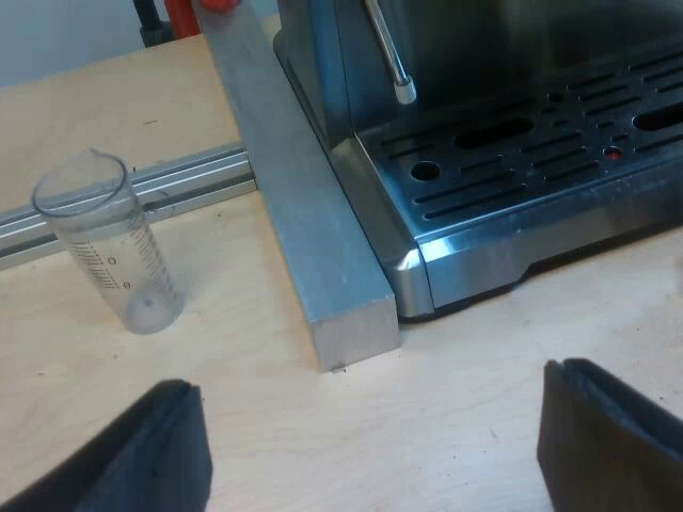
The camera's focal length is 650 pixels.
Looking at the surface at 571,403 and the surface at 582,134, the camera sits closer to the surface at 571,403.
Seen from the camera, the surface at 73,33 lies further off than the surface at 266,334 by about 0.584 meters.
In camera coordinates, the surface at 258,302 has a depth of 0.431 meters.
